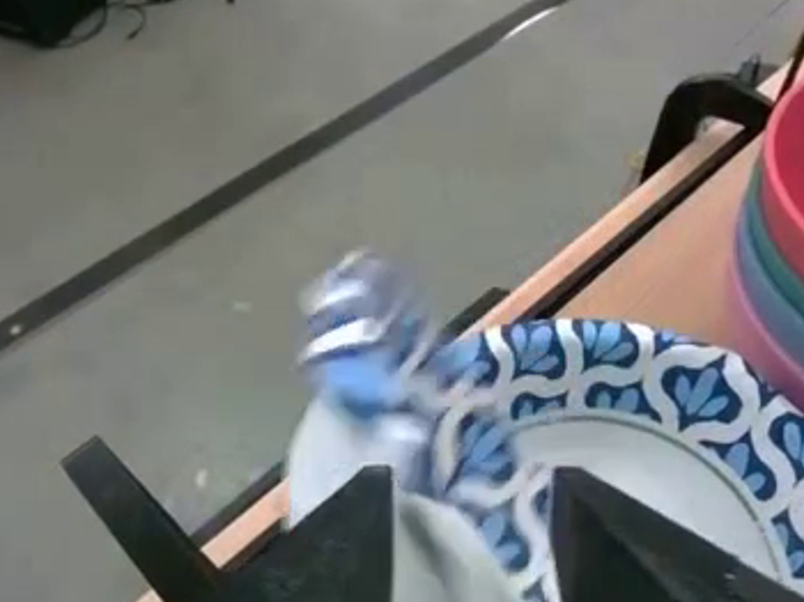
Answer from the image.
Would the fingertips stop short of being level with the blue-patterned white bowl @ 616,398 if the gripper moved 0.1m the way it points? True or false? True
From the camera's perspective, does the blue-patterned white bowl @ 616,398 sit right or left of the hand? right
